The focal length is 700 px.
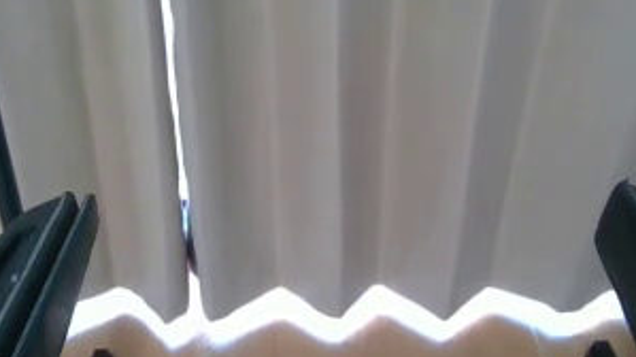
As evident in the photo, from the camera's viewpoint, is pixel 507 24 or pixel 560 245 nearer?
pixel 507 24

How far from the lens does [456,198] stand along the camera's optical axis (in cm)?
98.2

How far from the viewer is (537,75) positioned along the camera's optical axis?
0.898 meters

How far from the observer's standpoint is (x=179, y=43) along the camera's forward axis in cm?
84.0

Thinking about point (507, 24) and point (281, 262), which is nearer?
point (507, 24)

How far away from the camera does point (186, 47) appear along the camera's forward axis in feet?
2.761

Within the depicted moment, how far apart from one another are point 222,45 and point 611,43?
18.63 inches

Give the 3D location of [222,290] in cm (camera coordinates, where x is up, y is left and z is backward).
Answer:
(-16.9, 14.9, -103.2)

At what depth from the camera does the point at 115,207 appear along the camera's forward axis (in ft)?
3.248

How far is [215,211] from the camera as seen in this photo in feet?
3.163

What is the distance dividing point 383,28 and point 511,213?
34.3 cm

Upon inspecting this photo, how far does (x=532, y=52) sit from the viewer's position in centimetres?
88.1

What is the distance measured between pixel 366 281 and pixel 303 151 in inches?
9.74

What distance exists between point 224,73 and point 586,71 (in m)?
0.452

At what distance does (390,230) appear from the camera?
3.368 feet

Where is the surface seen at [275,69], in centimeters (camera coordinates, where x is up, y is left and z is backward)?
(13.6, 5.8, -88.8)

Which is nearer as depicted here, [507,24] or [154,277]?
[507,24]

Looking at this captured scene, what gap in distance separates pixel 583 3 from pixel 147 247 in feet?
2.187

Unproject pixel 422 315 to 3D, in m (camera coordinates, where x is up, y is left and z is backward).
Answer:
(-0.217, -0.159, -1.087)

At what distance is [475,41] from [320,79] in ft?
0.637

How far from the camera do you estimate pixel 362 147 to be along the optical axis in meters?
0.935
